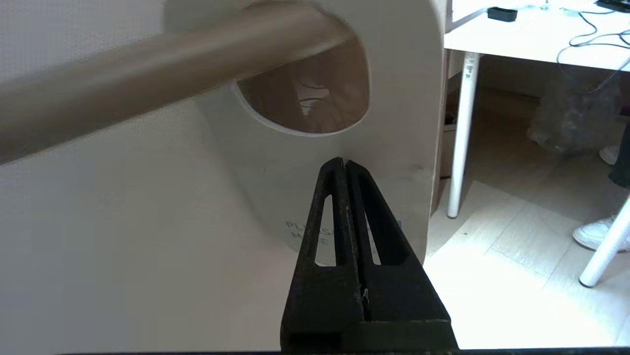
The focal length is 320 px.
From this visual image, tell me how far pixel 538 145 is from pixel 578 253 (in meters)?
0.642

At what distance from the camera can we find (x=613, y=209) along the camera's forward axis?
1211mm

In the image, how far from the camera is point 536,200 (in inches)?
51.55

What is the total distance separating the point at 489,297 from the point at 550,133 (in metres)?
0.906

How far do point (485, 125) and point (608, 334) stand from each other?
1.124 meters

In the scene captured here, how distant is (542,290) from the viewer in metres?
1.033

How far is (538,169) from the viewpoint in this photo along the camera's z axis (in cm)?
143.4

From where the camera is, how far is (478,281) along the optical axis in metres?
1.096

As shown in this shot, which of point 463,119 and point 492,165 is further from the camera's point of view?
point 492,165

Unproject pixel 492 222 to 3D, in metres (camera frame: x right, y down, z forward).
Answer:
(0.704, 0.149, 1.264)

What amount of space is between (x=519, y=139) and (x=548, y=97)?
0.840ft

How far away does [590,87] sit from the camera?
4.182 feet

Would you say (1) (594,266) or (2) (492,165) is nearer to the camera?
(1) (594,266)

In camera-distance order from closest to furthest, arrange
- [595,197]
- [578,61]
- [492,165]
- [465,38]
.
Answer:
[578,61] < [465,38] < [595,197] < [492,165]

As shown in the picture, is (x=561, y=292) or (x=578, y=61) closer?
(x=578, y=61)

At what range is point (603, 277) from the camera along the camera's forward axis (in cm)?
103.1

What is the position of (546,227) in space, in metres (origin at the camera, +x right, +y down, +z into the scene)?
(0.880, 0.161, 1.206)

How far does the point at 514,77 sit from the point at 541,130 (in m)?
0.585

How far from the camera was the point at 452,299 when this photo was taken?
3.486 ft

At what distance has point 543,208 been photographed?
1.274 m

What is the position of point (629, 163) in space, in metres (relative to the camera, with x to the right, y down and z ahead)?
(0.883, -0.060, 0.888)

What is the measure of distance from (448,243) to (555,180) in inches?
23.50

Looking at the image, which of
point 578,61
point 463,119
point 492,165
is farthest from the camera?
point 492,165
